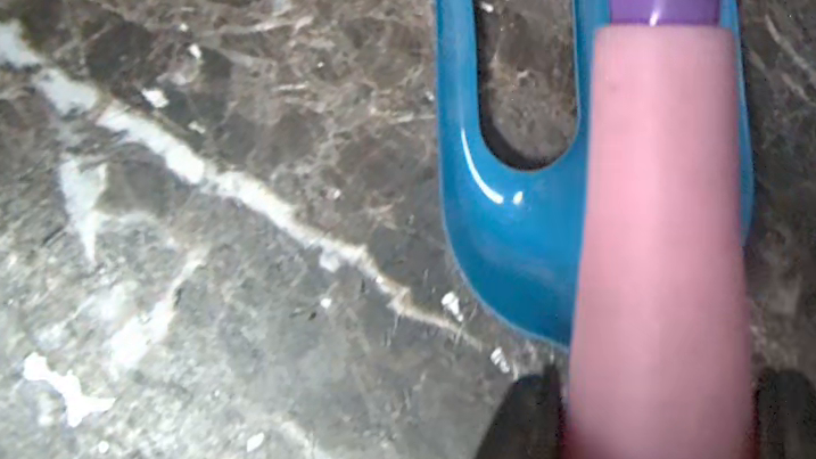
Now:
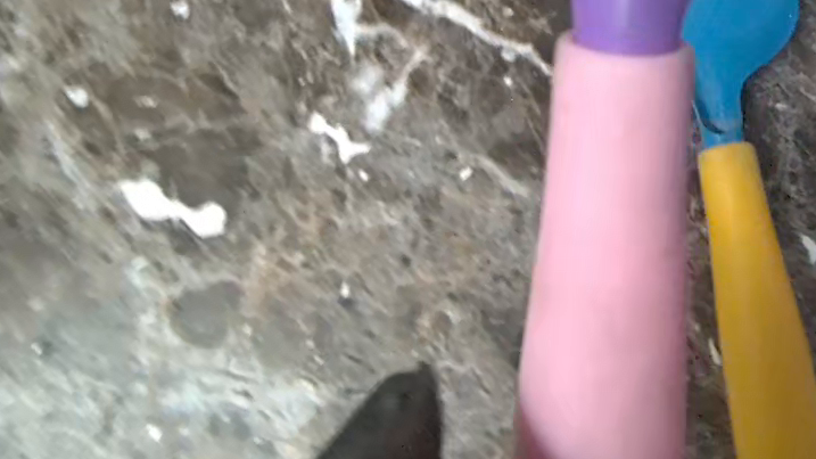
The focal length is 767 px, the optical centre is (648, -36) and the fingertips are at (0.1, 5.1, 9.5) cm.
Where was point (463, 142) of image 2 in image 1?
[254, 396]
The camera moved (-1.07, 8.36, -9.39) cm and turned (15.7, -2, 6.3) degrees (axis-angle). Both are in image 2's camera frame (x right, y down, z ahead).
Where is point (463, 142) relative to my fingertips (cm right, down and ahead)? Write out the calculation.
Match in image 1: (254, 396)
Lens distortion: small
Corrected for the turn = (254, 396) rotated by (-15.7, 2, -6.3) degrees = (271, 774)
Parallax in y = 774 - 142 = 632 px
Pixels from centre = 774 - (-36) = 810 px
Depth = (focal length * move down - pixels from centre * move ahead) / parallax = (767 * 8.36 - 810 * (-9.39)) / 632 = (6412.12 - (-7605.9)) / 632 = 14018.02 / 632 = 22.2 cm
Right of the camera ~ -5.4 cm
Down from the camera ~ 4.8 cm
Offset = (right, down, depth) - fingertips = (-5.4, 4.8, 22.2) - (0.1, 5.1, 9.5) = (-5.5, -0.3, 12.7) cm
Would the fingertips close on that exact spot? no
